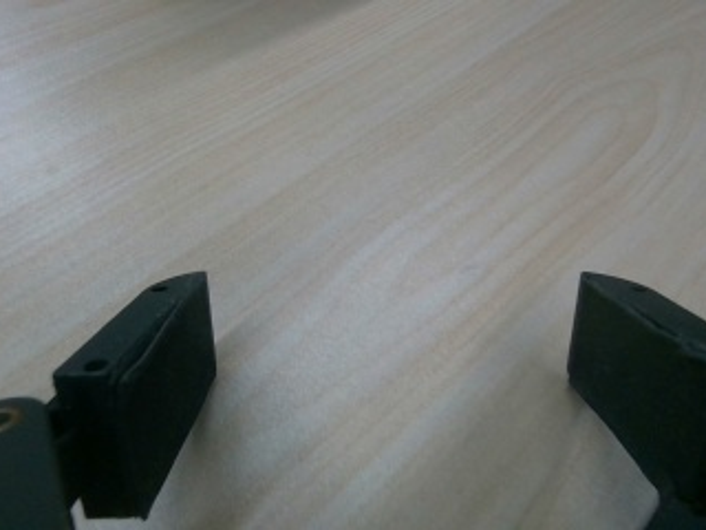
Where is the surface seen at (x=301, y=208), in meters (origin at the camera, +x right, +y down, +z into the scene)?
(-0.014, -0.015, 0.129)

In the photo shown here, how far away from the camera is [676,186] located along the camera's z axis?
0.141 m

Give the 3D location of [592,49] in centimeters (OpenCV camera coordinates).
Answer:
(9.0, -8.1, 17.9)

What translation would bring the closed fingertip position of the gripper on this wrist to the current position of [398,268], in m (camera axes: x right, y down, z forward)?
(0.001, -0.007, 0.007)

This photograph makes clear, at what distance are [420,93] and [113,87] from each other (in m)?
0.099

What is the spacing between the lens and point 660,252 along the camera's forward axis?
0.128 meters

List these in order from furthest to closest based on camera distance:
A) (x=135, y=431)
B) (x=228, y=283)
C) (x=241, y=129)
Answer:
(x=241, y=129) → (x=228, y=283) → (x=135, y=431)

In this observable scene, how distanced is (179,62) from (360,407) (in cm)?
13.0

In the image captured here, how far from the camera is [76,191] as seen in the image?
12.9cm

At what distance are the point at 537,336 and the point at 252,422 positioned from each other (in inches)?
2.66

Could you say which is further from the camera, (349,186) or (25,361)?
(349,186)

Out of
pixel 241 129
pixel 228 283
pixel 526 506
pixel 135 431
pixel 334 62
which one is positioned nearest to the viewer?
pixel 135 431

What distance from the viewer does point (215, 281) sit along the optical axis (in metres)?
0.116

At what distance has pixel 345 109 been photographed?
6.02 inches

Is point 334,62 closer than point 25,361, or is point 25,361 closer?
point 25,361

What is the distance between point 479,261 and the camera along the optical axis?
12.3 centimetres

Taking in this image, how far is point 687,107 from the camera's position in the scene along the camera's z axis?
162 millimetres

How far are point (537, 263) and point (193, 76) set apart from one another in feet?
0.403

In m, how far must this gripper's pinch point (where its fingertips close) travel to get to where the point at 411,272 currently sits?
0.010

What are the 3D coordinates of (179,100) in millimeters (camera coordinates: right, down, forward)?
(-55, -52, 151)

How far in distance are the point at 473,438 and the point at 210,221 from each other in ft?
0.270

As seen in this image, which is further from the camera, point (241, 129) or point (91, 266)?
point (241, 129)

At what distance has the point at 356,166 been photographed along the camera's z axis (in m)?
0.139

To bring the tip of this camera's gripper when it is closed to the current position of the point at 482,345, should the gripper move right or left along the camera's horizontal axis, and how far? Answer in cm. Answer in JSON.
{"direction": "right", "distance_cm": 2.0}

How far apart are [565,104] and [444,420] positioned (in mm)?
117

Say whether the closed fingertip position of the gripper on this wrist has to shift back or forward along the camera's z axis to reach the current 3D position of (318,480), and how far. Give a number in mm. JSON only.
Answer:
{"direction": "back", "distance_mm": 20}

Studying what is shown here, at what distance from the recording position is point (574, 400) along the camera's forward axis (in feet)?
0.346
